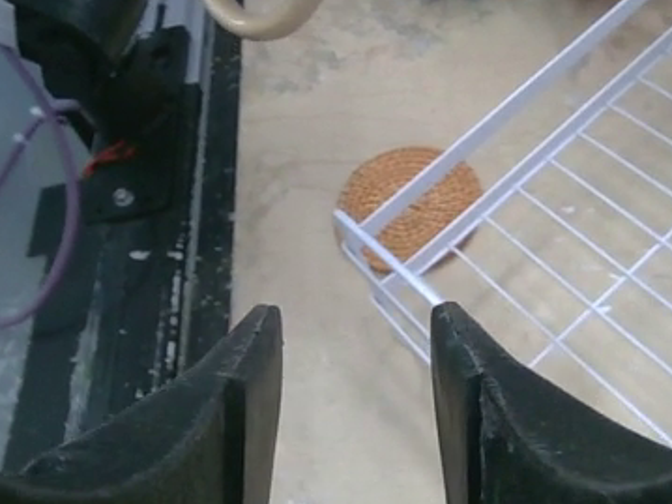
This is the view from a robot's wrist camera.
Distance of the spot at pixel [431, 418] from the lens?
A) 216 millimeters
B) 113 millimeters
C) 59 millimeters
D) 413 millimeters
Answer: D
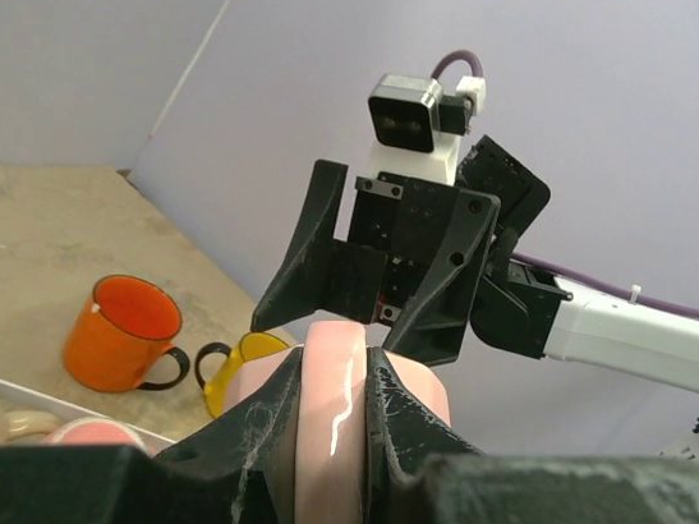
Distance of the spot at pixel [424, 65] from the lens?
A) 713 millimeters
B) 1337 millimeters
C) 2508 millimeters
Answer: A
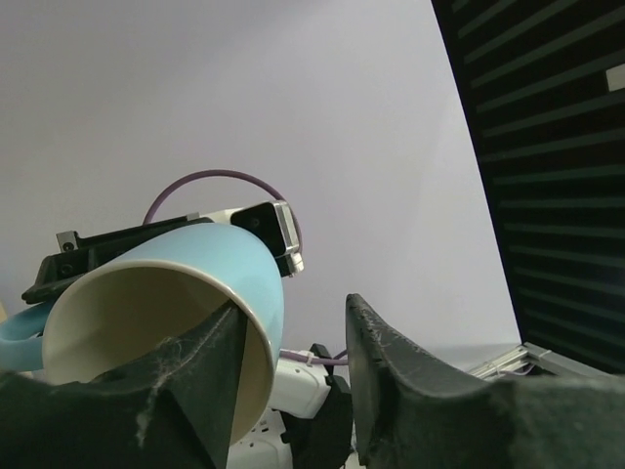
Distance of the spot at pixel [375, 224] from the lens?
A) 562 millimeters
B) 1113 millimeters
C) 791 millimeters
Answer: C
